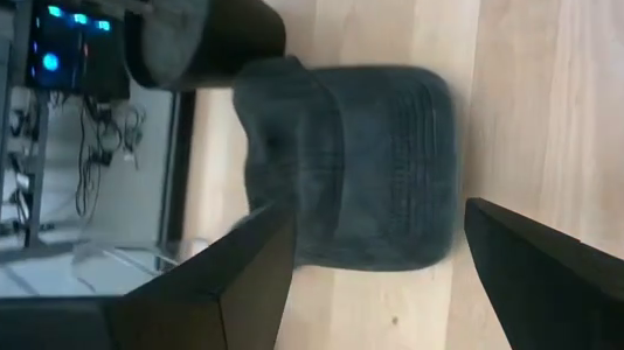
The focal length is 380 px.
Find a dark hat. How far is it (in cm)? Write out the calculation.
Location: (351, 126)
Endpoints: (347, 68), (347, 267)
Size in the image = 267 - 68 = 199 px
Actual size ~ 14.3 cm
Distance from the camera = focal length * actual size / size in the image = 380 * 14.3 / 199 = 27.3 cm
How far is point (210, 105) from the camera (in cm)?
41.0
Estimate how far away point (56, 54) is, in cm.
191.6
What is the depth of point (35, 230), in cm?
230.9
